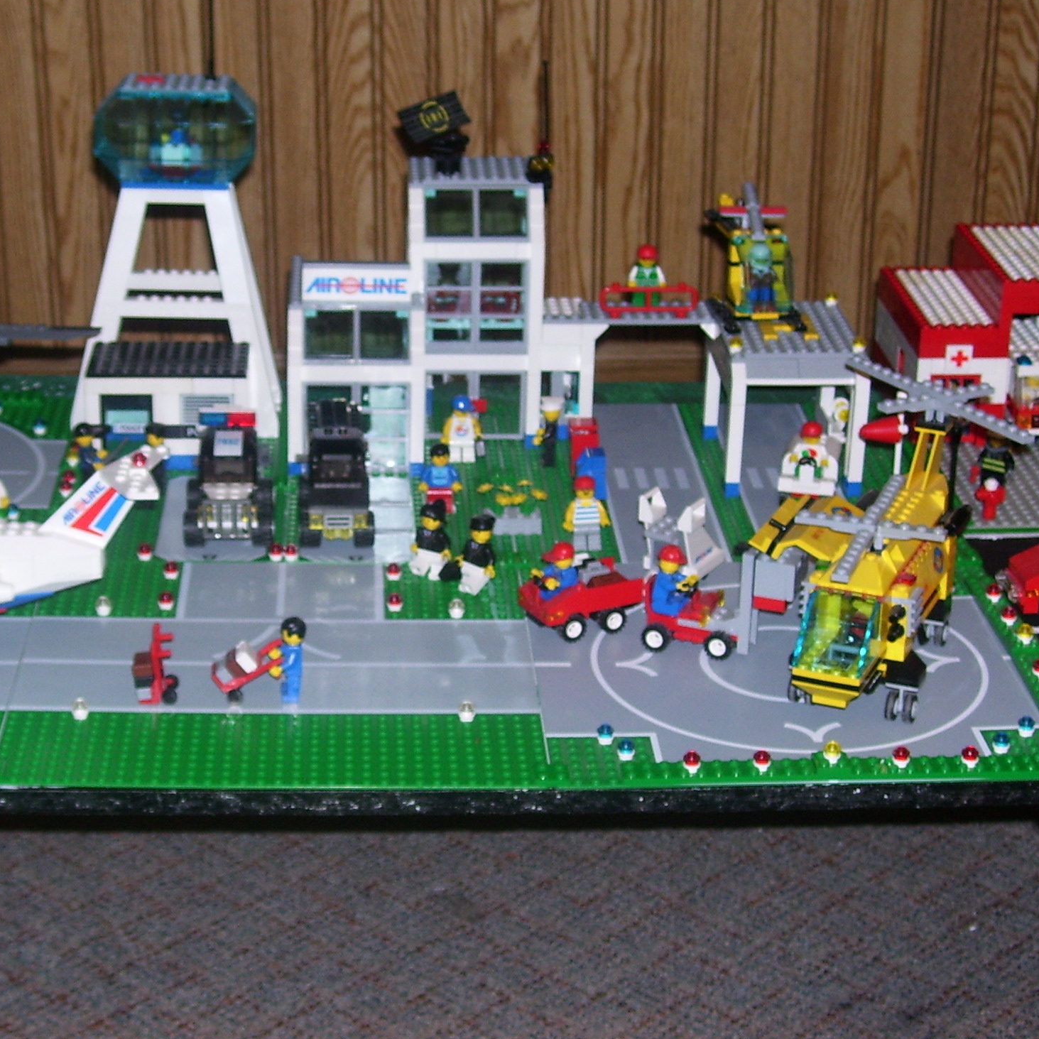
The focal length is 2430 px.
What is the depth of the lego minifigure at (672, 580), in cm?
124.1
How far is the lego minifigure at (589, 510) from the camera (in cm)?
134.9
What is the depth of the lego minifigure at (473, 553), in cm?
129.6
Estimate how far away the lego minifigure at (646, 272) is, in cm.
148.4
